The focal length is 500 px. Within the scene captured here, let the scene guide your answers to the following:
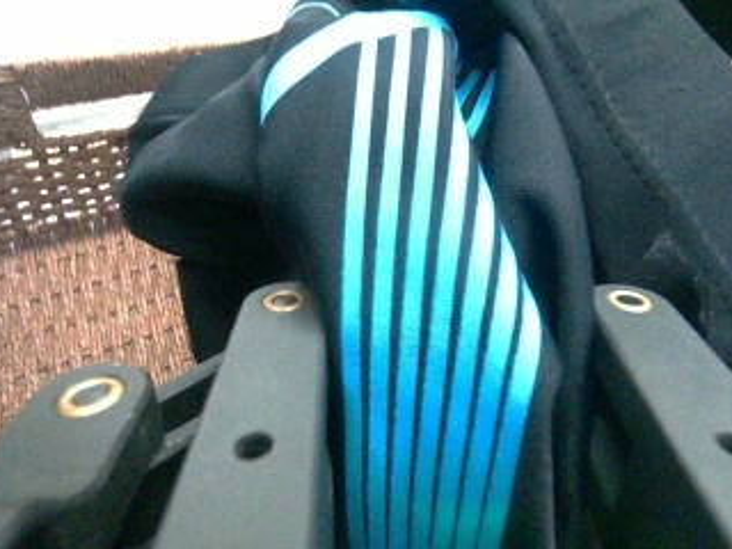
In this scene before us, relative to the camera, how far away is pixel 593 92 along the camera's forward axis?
83mm

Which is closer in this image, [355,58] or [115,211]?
[355,58]

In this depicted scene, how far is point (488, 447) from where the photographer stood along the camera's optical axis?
0.229 ft

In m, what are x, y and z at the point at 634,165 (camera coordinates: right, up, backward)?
(0.047, 0.019, -0.083)

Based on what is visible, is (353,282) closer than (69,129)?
Yes

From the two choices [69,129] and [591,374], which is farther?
[69,129]

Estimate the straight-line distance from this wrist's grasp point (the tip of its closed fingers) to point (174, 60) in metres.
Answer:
0.28

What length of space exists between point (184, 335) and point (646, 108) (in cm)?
28.1

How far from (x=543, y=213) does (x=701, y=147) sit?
3.7 cm

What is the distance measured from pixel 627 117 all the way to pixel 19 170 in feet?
1.14

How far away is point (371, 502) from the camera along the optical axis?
74mm

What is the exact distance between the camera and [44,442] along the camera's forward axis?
5.6 cm

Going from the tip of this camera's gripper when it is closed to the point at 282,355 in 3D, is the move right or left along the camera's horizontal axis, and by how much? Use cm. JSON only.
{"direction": "left", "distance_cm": 2.3}

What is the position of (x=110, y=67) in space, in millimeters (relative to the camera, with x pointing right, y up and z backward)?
(-148, 121, -297)

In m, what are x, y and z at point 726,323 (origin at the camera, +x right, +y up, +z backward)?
(0.064, -0.009, -0.084)

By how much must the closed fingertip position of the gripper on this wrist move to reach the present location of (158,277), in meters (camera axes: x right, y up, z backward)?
(-0.146, -0.007, -0.225)

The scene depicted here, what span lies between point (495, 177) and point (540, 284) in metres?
0.02

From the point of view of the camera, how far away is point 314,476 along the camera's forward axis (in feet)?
0.17

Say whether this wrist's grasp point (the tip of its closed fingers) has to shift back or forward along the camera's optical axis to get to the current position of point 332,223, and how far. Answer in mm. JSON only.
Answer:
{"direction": "back", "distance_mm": 32}

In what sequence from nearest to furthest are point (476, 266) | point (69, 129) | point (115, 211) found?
1. point (476, 266)
2. point (69, 129)
3. point (115, 211)

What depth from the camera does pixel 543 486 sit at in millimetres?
69

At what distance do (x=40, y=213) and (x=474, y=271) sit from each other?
1.157ft

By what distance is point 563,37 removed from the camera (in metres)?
0.08

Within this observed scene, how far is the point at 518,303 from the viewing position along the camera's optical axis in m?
0.07

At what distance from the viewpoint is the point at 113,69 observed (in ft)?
0.98

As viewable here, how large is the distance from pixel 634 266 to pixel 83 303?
0.32 metres

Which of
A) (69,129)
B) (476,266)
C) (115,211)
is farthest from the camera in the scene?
(115,211)
